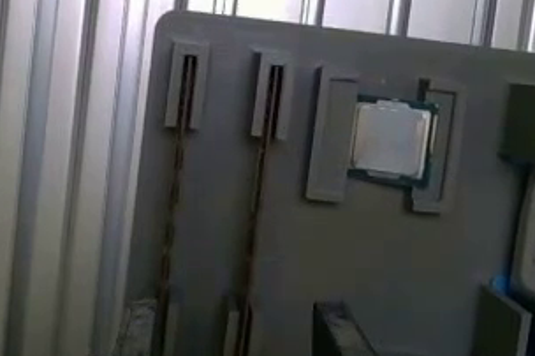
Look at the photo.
Query: Before I do anything, I need to know how wide the silver processor chip at (x=391, y=129) is. I need it in cm. A rough figure will do.
Result: 3
